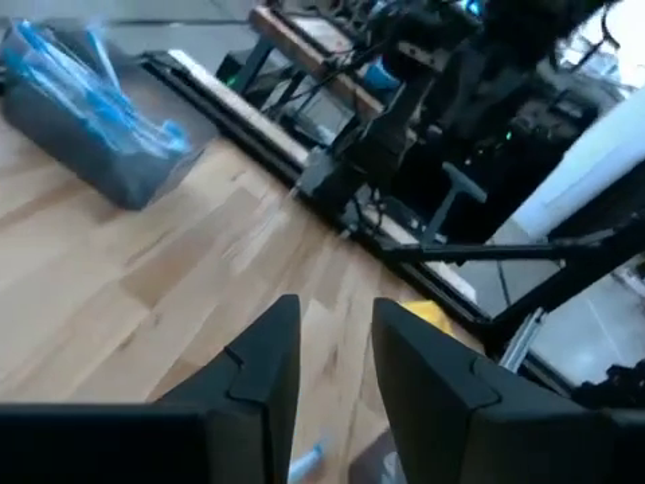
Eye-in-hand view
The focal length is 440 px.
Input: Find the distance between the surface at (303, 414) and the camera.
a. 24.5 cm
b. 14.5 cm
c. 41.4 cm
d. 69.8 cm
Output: c
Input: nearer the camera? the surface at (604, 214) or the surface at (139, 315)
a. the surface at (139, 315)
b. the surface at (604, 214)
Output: a
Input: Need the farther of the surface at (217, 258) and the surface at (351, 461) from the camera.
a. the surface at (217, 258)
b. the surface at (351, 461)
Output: a
